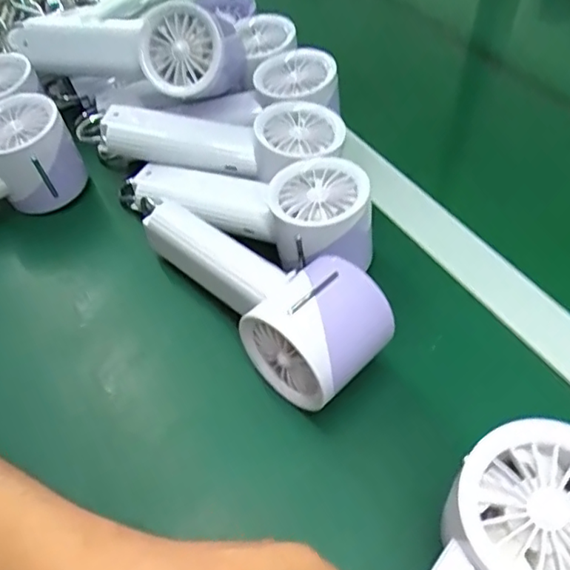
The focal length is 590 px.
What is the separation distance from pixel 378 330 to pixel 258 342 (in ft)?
0.216

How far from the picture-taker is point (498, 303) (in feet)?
1.233

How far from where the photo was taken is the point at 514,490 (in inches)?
8.76

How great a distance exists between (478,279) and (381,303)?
0.096 meters

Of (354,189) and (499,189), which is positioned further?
(499,189)

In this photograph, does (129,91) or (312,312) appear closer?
(312,312)

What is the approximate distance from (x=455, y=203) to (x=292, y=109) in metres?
0.708

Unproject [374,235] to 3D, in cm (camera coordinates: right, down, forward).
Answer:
(5.9, -3.3, 38.5)

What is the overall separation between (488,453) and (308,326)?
4.20 inches

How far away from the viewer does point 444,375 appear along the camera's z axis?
1.177ft

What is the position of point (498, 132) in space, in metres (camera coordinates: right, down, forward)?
(0.325, -0.233, 0.896)

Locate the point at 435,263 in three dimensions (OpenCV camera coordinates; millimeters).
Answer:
(96, -14, 375)

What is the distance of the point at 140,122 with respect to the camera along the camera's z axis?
0.437 metres

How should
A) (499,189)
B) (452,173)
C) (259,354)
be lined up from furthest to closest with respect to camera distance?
(452,173), (499,189), (259,354)

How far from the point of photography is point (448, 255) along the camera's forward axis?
1.241ft

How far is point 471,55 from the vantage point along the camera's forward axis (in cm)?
85.2

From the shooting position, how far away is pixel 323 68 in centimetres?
43.3

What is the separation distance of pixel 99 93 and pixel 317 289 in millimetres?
278

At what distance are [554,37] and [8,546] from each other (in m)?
0.886

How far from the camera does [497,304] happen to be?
375 millimetres

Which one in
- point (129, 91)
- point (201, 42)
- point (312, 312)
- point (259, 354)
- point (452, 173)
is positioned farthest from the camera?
point (452, 173)

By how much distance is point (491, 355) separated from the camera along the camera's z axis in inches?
14.24

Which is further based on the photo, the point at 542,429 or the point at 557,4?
the point at 557,4
